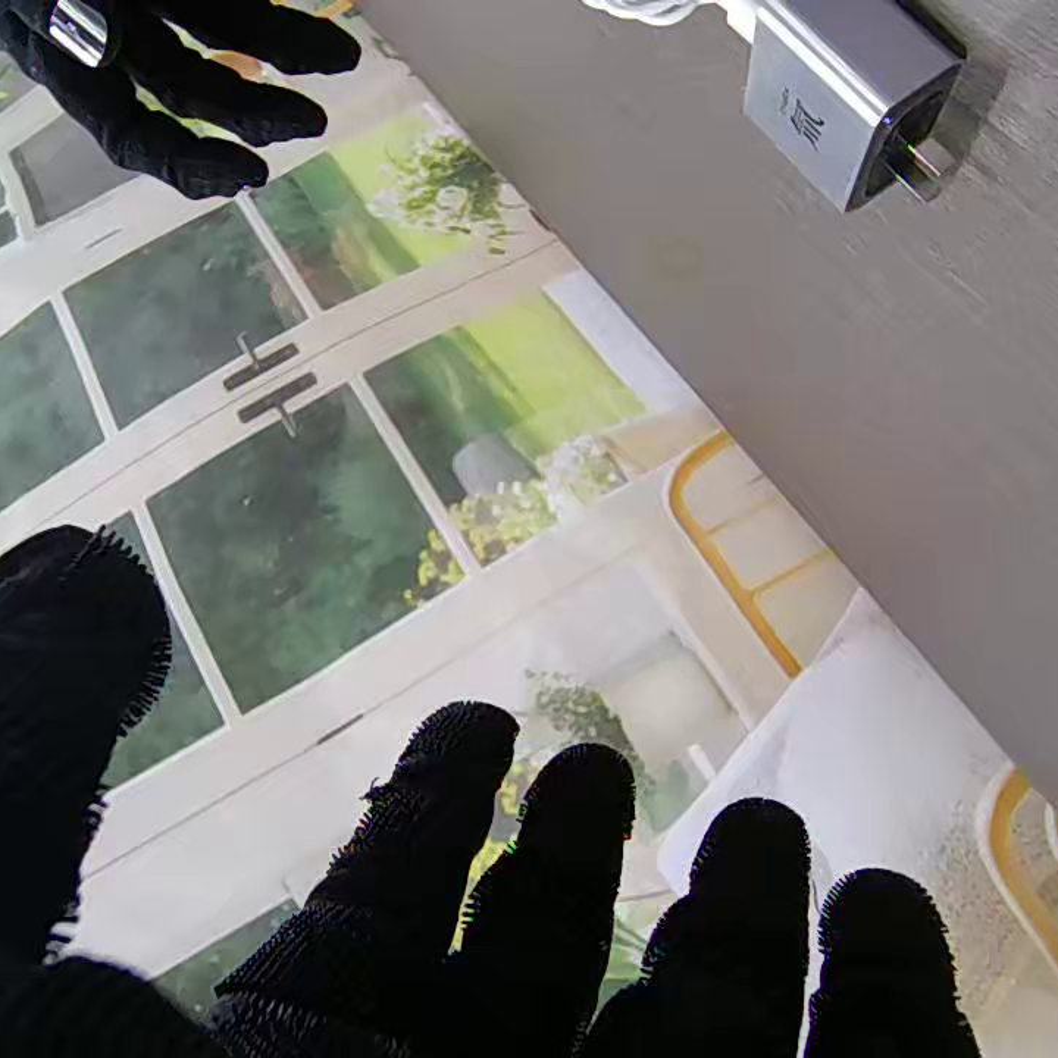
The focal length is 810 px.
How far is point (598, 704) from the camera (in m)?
0.549
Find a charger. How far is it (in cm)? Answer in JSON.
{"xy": [851, 68], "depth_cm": 22.1}
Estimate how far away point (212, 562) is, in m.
0.637
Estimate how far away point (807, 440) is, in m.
0.462
